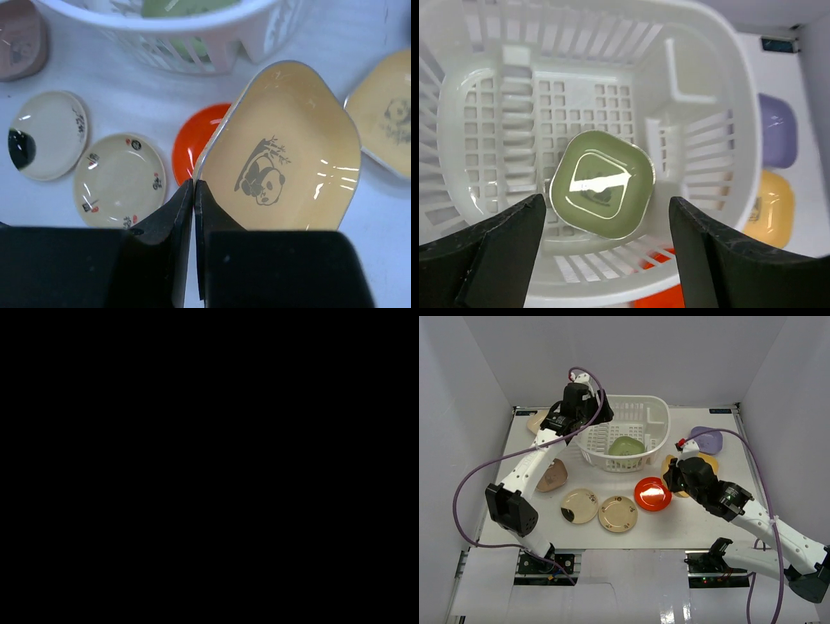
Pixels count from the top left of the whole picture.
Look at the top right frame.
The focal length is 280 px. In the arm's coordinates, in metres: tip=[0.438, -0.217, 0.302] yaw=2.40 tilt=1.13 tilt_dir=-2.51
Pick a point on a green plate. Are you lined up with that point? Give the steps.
Green plate: pixel (602, 183)
Where the gripper would land if lowered vertically: (539, 217)
Gap right in the picture ≈ 0.079 m
Gap up in the picture ≈ 0.048 m
Picture right, in the arm's axes = (cos(yaw), sin(yaw)) = (cos(2.40), sin(2.40)) = (-0.737, 0.675)
Picture up, in the arm's axes = (-sin(yaw), cos(yaw)) = (-0.675, -0.737)
Move = gap right × picture right + gap up × picture up = 0.079 × (-0.737, 0.675) + 0.048 × (-0.675, -0.737) = (-0.091, 0.018) m
Target = tip + move = (0.438, -0.217) + (-0.091, 0.018) = (0.347, -0.199) m
Length of the move = √((-0.091)² + 0.018²) = 0.093 m
Lined up (within 0.02 m)? 0.093 ≥ 0.02, so no
